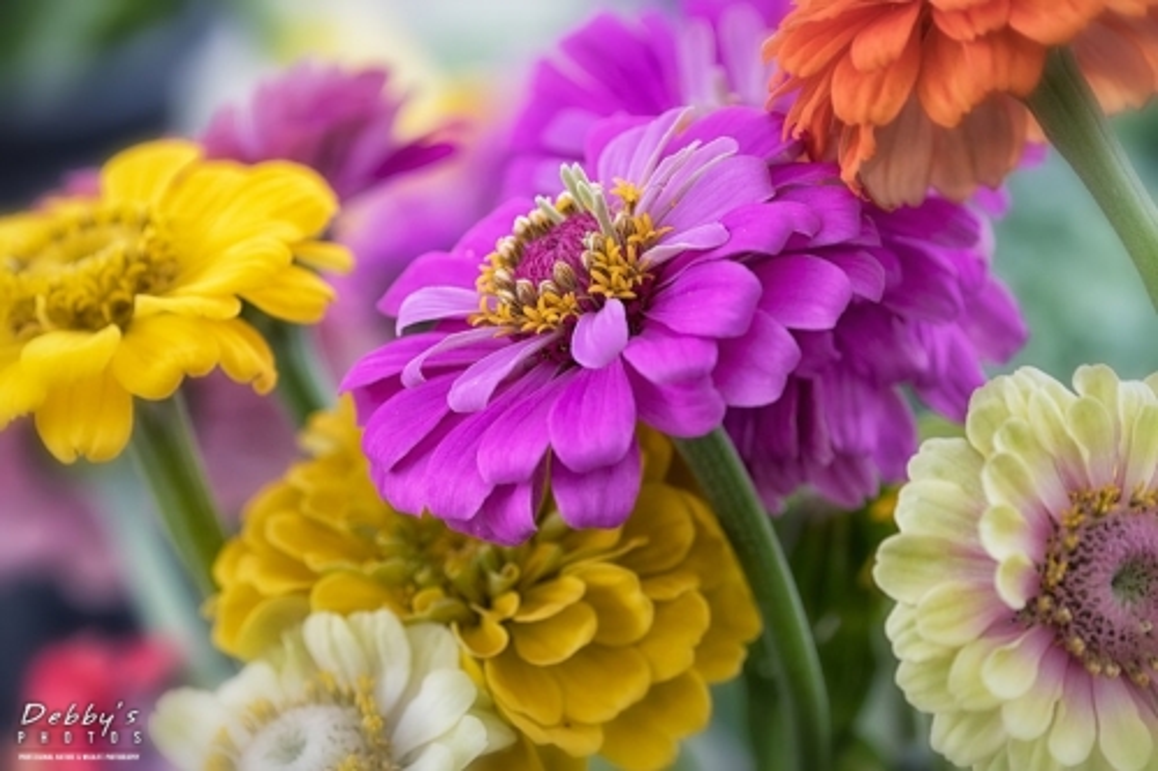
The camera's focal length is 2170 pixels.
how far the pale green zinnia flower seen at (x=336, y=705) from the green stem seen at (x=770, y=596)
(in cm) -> The distance is about 6.3 centimeters.
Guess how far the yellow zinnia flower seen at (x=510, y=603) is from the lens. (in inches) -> About 11.9 inches from the camera.
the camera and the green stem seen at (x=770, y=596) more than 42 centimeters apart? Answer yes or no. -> No
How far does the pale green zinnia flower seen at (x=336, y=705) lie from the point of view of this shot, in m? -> It's 0.308 meters away.
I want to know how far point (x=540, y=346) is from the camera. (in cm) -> Close to 28.5 centimeters.
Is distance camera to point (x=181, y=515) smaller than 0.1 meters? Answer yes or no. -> No
